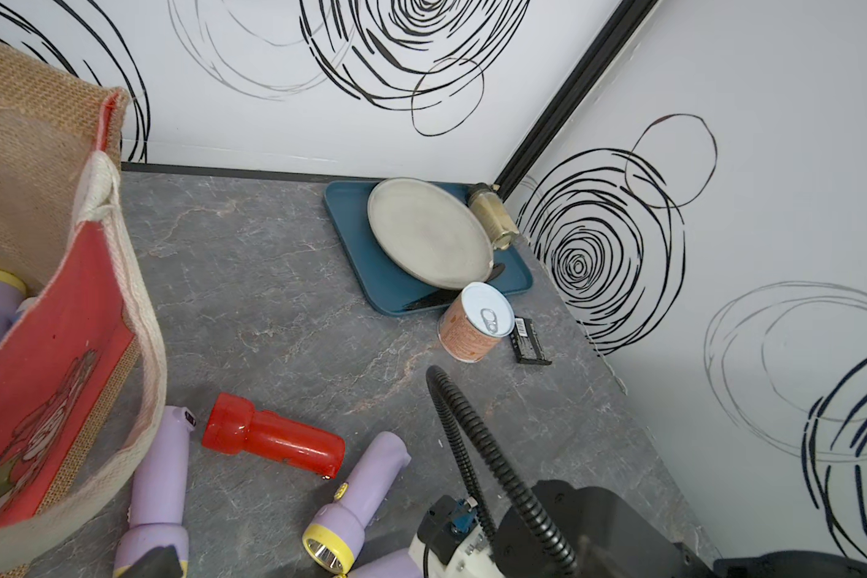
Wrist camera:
Q1. Suppose the image is mirrored across its horizontal midline. Is the red flashlight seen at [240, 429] then right or left of centre?
A1. Left.

Q2. Which direction, left or right, would the red flashlight travel in this view if relocated to the gripper's other side?
A2. Right.

